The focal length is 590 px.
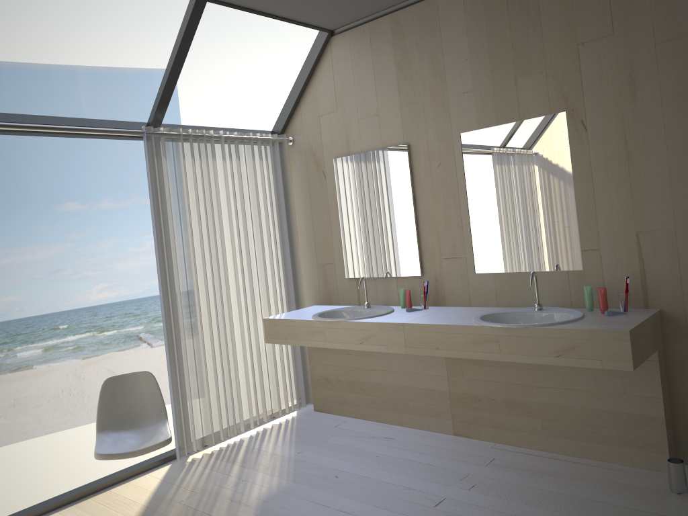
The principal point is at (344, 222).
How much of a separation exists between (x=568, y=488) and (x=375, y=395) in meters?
1.49

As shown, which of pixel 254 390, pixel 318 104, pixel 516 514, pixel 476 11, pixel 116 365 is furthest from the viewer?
pixel 116 365

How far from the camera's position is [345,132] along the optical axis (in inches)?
167

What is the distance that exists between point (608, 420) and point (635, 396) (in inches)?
7.9

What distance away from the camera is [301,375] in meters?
4.48

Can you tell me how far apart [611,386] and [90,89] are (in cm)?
1304

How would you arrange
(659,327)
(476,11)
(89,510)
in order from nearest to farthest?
1. (659,327)
2. (89,510)
3. (476,11)

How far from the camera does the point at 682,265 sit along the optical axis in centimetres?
290

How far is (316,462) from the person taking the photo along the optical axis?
3472 millimetres

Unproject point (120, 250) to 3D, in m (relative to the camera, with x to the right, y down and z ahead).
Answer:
(-5.05, 0.63, 13.44)

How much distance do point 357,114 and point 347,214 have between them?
71 centimetres

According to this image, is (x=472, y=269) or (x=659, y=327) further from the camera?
(x=472, y=269)

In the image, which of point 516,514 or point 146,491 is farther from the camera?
point 146,491

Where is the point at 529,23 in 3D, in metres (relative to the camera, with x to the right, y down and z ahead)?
(1.04, -1.11, 3.32)

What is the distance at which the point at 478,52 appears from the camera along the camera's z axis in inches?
139

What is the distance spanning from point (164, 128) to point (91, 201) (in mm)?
10380

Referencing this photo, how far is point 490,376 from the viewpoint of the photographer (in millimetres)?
3473

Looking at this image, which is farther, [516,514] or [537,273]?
[537,273]

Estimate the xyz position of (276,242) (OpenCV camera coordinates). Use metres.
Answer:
(-0.50, 0.15, 4.40)

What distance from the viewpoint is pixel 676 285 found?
2.92 m

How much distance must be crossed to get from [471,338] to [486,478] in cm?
70

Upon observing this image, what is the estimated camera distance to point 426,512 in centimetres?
274

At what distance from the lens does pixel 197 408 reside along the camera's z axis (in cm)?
379
